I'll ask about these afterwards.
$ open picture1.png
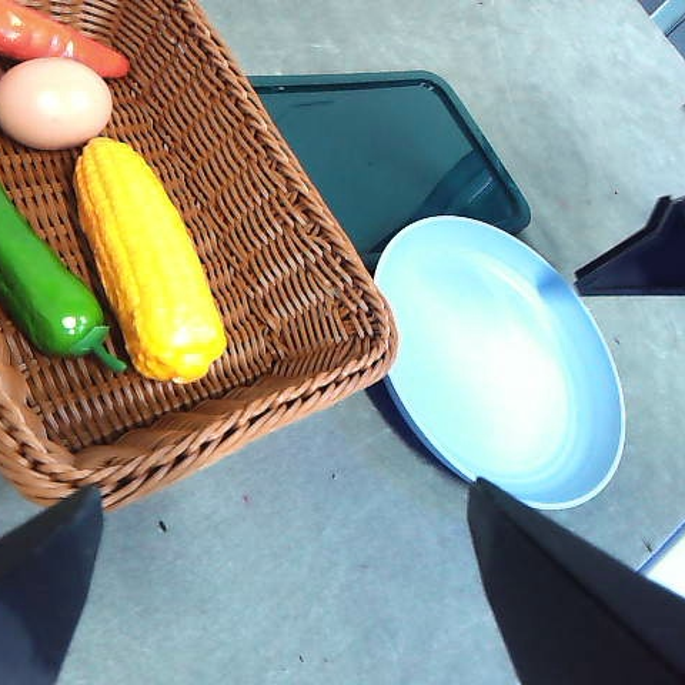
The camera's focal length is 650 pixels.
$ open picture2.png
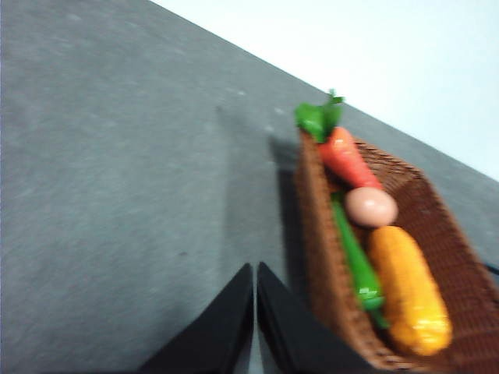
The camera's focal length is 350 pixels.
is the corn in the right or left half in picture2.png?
right

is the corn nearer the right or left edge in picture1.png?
left

